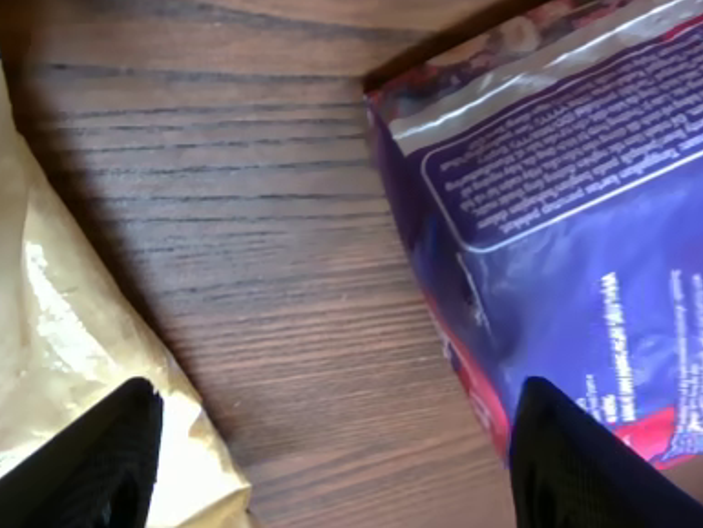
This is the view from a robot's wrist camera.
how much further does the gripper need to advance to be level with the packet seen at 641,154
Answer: about 0.7 inches
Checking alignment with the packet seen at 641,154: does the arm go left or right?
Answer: right
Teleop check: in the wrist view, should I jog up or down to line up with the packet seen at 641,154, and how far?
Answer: up: 1.5 inches
